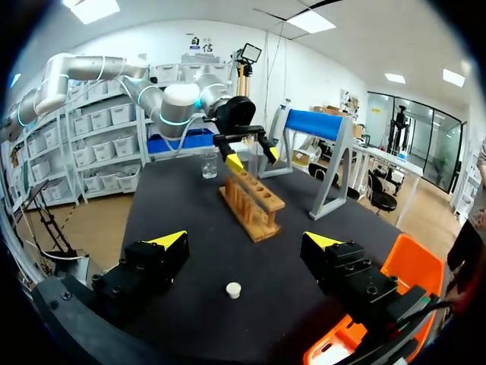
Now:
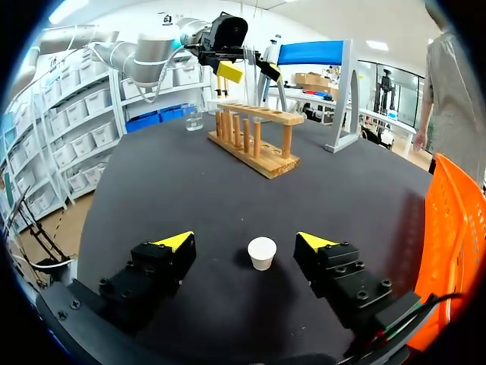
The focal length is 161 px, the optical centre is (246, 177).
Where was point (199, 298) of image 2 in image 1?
[198, 306]
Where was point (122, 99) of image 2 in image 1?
[146, 116]
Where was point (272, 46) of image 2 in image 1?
[281, 111]
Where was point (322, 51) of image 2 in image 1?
[322, 125]
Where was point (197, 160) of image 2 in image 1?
[208, 215]
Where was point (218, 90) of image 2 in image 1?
hidden
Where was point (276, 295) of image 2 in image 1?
[236, 312]
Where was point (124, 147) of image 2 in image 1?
[146, 179]
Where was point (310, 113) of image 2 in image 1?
[325, 148]
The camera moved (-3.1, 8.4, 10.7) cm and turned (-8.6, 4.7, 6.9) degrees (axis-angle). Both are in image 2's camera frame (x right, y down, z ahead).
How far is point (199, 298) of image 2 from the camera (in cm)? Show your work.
Same point in image 1: (198, 306)
Lens distortion: too large to triangulate
Depth by eye ≈ 9.4 cm
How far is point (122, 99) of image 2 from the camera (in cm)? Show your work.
Same point in image 1: (146, 116)
Lens distortion: too large to triangulate
Depth by eye ≈ 127.7 cm
